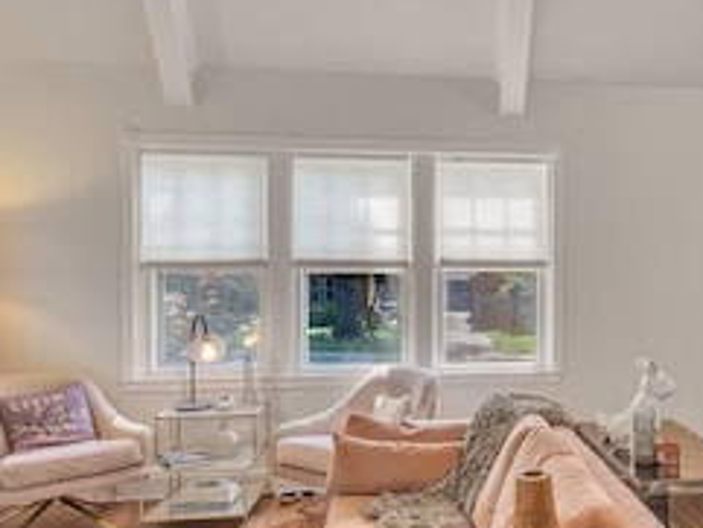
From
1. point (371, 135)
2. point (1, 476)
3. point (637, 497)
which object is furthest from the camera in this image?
point (371, 135)

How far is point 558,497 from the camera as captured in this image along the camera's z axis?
191cm

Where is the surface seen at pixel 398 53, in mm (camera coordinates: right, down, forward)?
(324, -1252, 4992)

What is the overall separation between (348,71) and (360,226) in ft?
3.08

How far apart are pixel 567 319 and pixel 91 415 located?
277cm

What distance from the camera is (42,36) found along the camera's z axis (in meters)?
5.16

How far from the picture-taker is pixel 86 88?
17.3 ft

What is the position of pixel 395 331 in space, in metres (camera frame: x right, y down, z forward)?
(0.31, 0.43, 5.18)

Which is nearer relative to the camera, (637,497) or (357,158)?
(637,497)

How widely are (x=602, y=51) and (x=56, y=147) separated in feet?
10.6

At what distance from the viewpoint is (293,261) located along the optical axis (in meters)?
5.21

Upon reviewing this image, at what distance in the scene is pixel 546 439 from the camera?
98.8 inches

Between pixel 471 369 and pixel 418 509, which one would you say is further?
pixel 471 369

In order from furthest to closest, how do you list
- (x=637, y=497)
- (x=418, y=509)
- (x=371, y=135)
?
(x=371, y=135) > (x=418, y=509) > (x=637, y=497)

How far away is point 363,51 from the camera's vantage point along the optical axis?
5014 millimetres

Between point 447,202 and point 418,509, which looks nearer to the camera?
point 418,509

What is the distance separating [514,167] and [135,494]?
2.95 m

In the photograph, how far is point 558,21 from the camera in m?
4.67

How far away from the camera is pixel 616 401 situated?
16.2ft

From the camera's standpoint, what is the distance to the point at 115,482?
14.8 feet

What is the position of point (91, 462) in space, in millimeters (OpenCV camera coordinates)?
(-1224, 1007, 4446)

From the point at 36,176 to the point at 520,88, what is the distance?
9.32 feet

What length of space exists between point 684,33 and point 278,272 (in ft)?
9.42
